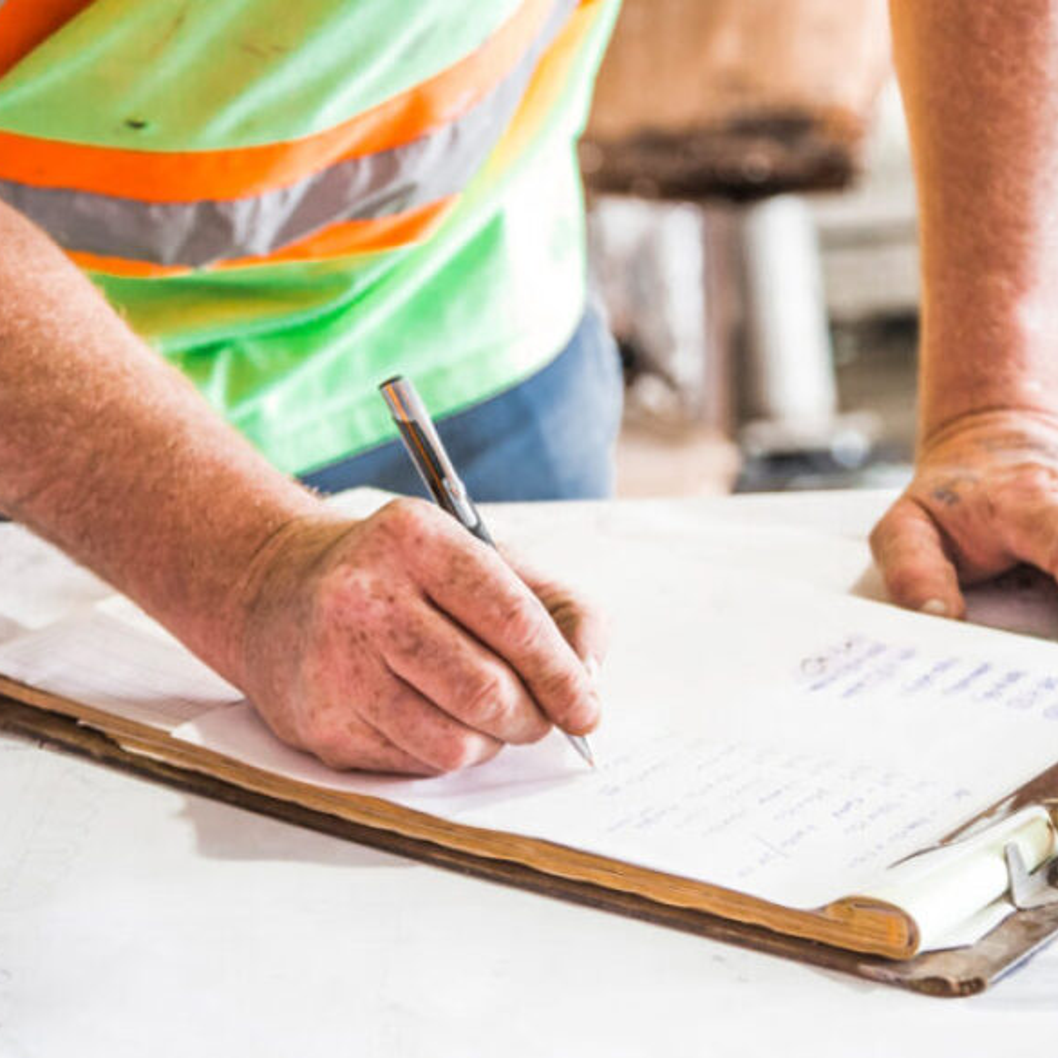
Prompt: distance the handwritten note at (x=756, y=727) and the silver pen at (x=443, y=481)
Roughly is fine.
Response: Roughly 13 centimeters.

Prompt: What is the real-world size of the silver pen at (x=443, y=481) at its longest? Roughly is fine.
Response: Roughly 14 centimeters.

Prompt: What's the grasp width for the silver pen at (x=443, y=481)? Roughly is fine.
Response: Roughly 1 centimeter.

